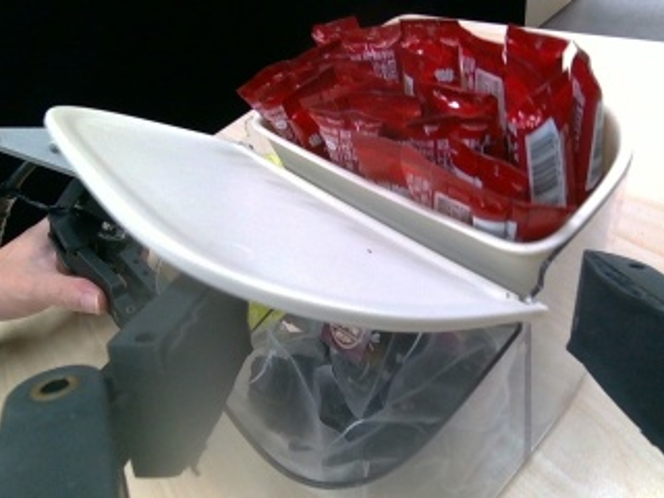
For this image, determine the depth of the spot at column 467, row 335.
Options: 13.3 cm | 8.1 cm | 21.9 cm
13.3 cm

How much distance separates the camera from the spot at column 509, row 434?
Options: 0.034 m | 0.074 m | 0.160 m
0.160 m

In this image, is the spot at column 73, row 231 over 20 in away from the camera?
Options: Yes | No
No

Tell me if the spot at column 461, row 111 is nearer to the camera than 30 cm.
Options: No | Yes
Yes

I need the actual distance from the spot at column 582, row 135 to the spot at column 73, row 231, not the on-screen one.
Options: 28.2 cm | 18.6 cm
28.2 cm

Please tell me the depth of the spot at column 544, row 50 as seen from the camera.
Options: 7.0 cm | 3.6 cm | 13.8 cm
13.8 cm

